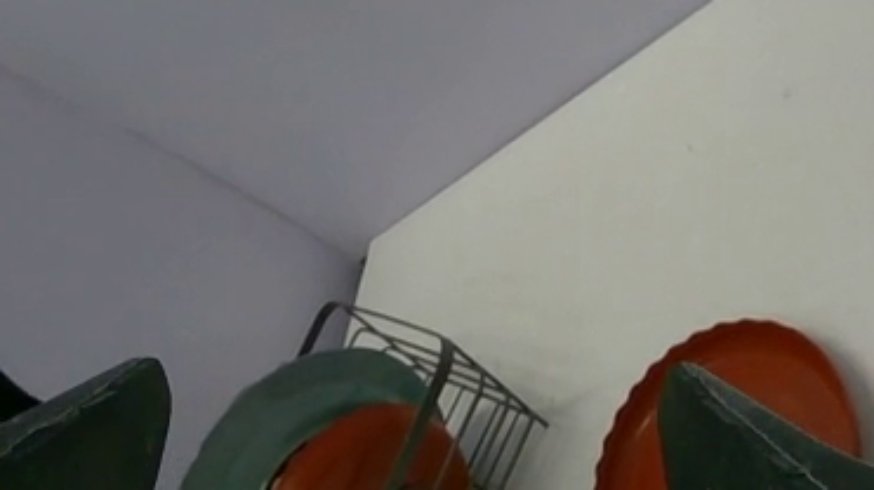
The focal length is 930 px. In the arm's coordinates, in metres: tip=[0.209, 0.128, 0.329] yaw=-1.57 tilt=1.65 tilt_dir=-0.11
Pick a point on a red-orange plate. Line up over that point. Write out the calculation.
Red-orange plate: at (762, 356)
Spot straight below the gripper: below the picture
Offset right in the picture: about -0.112 m
Offset up in the picture: about 0.251 m
Picture right, in the arm's axes = (cos(yaw), sin(yaw)) = (cos(-1.57), sin(-1.57)) = (0.001, -1.000)
Picture up, in the arm's axes = (-sin(yaw), cos(yaw)) = (1.000, 0.001)
Move = offset right * picture right + offset up * picture up = -0.112 * (0.001, -1.000) + 0.251 * (1.000, 0.001) = (0.251, 0.112) m
Goal = tip + move = (0.209, 0.128) + (0.251, 0.112) = (0.460, 0.240) m
Distance to move = sqrt(0.251^2 + 0.112^2) = 0.275 m
Lined up before moving (within 0.02 m)? 0.275 >= 0.02, so no
